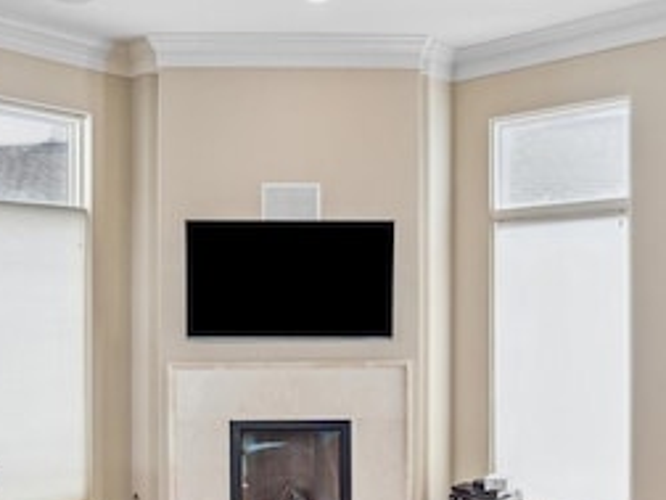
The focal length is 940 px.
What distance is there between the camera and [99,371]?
16.7ft

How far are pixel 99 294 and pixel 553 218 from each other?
8.23 feet

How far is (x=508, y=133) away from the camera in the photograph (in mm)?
5416

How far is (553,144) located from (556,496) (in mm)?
1913

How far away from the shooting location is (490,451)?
527cm

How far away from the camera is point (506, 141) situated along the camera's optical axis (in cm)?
542

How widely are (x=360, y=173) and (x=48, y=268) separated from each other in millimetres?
1734

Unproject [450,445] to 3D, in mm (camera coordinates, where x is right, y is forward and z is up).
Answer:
(684, 5430, -1149)

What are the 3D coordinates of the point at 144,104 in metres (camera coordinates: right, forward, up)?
(-1.05, 5.27, 0.79)

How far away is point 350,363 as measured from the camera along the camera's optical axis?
5.02 meters

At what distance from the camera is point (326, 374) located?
5.00m

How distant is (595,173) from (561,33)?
75 cm

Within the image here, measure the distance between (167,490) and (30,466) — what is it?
74cm

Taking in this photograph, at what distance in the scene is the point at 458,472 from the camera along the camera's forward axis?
5.41 metres

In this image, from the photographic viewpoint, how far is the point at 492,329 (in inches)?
210

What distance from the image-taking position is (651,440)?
4.71m

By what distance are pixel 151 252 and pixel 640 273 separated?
2.57m

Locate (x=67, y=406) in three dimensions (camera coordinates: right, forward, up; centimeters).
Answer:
(-143, 493, -84)
